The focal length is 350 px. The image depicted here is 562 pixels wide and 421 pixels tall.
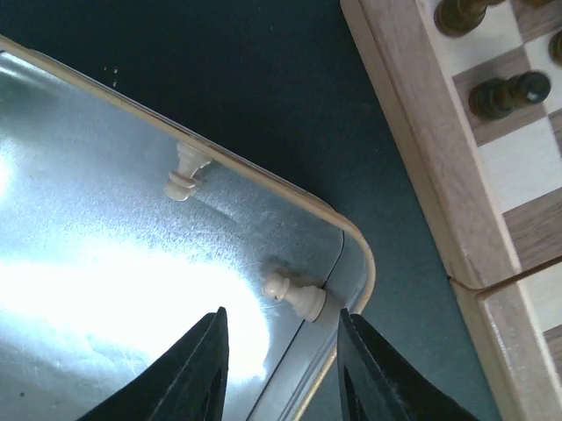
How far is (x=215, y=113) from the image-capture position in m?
0.158

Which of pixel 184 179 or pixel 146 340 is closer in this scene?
pixel 184 179

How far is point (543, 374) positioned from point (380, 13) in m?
0.171

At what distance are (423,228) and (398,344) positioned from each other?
0.061m

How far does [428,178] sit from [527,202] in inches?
1.66

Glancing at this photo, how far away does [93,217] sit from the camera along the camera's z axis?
0.533ft

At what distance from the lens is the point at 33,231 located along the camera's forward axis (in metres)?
0.163

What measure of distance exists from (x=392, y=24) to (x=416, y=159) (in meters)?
0.054

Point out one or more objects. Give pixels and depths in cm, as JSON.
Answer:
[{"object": "pale pawn", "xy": [294, 296], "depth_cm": 15.7}]

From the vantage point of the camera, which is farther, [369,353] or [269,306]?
[269,306]

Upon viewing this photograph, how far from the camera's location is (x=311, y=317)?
0.157 m

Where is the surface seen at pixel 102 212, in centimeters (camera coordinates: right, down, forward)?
(-8.5, 0.0, 16.2)

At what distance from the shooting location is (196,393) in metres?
0.066

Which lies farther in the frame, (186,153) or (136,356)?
(136,356)

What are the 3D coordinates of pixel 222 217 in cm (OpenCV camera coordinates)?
(-2.8, 0.2, 16.3)

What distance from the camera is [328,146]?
0.530 ft

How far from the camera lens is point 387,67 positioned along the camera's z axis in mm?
135

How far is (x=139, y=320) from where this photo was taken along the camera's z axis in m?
0.171
